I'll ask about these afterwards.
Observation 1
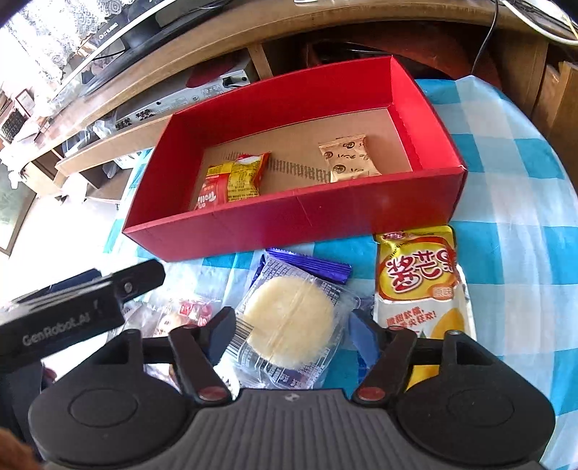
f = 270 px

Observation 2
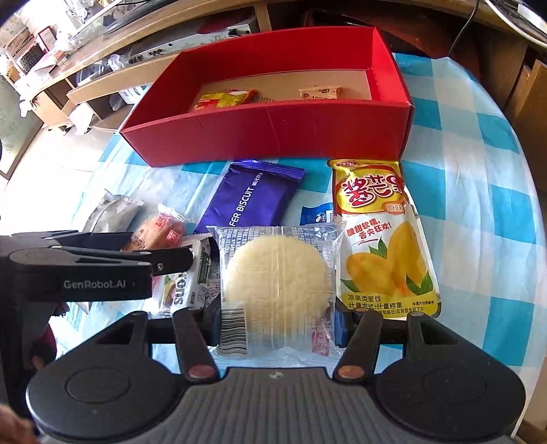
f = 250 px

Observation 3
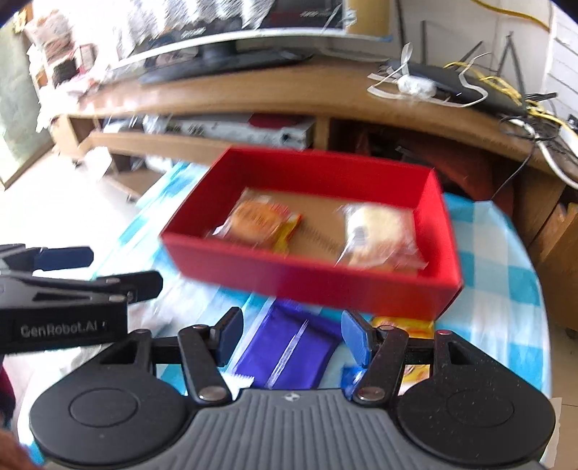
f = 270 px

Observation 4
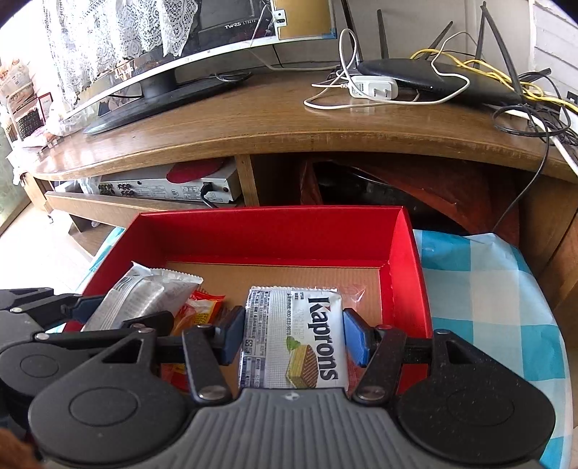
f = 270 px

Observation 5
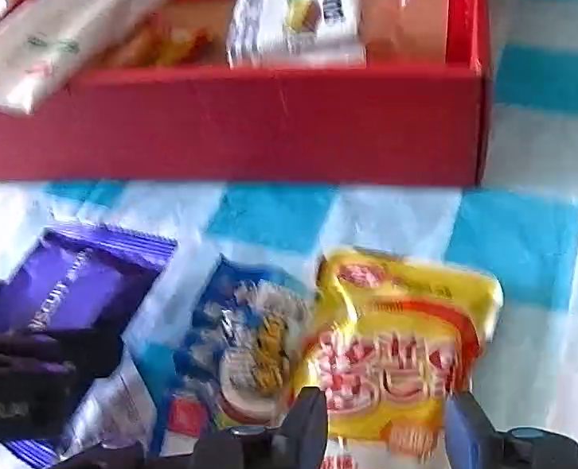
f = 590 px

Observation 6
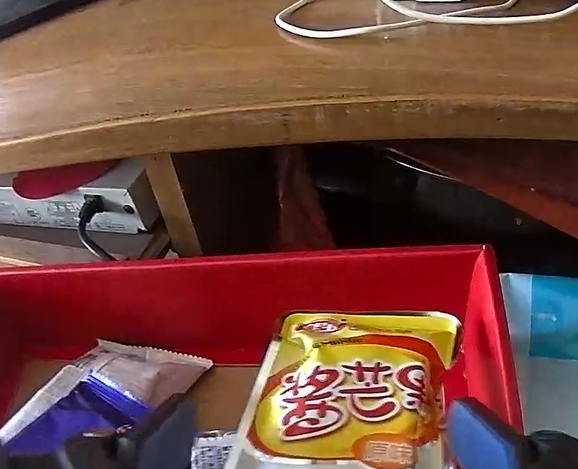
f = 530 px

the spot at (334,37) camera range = 23.8 cm.
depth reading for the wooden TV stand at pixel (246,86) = 21.7 cm.
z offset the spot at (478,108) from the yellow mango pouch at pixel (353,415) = 4.4 cm.
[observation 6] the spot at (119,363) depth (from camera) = 24.6 cm.
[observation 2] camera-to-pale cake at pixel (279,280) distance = 11.3 cm.
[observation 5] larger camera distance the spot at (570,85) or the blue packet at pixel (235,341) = The spot at (570,85).
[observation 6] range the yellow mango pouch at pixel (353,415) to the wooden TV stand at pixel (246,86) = 14.1 cm.
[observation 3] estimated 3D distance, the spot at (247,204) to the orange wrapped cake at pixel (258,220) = 2.8 cm.
